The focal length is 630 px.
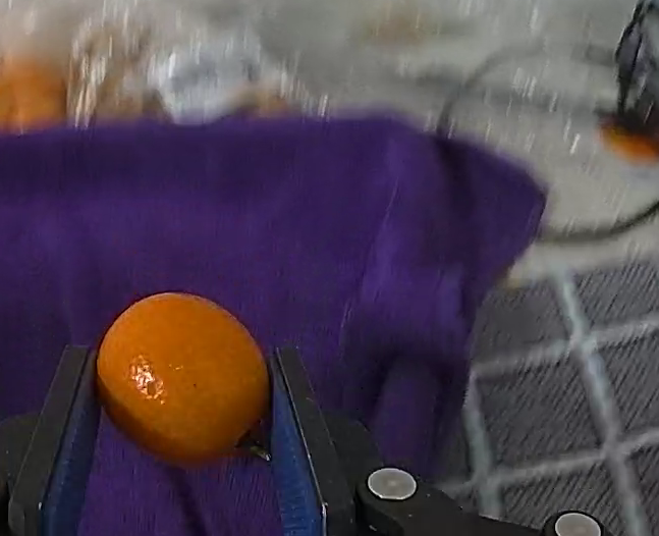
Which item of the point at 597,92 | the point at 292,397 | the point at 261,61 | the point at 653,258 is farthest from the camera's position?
the point at 597,92

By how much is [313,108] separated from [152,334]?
18.1 centimetres

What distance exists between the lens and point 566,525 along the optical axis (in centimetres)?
7.7

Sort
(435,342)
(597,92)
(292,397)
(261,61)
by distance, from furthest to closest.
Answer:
(597,92) → (261,61) → (435,342) → (292,397)

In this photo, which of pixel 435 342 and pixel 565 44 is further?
pixel 565 44

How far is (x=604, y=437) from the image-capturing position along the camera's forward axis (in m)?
0.177

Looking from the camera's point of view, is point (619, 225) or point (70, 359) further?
point (619, 225)

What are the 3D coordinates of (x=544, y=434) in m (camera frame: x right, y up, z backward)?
(0.068, -0.051, -0.182)

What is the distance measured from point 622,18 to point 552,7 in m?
0.090

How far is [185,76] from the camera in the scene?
0.884 ft

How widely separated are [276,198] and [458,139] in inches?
3.00

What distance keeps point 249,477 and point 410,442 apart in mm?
52

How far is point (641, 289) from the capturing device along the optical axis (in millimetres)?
208

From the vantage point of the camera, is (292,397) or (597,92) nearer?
(292,397)

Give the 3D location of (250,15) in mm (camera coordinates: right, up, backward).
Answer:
(-34, 118, -278)

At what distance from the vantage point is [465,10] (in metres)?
0.301

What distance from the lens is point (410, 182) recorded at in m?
0.214

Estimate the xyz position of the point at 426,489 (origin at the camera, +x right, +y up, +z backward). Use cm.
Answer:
(1.4, -3.0, -8.3)

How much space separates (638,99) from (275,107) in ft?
0.611

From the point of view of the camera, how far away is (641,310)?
20.3 cm

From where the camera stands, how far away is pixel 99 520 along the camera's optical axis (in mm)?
166

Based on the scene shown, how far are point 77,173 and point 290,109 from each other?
0.319ft

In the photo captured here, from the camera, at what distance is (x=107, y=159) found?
252 mm
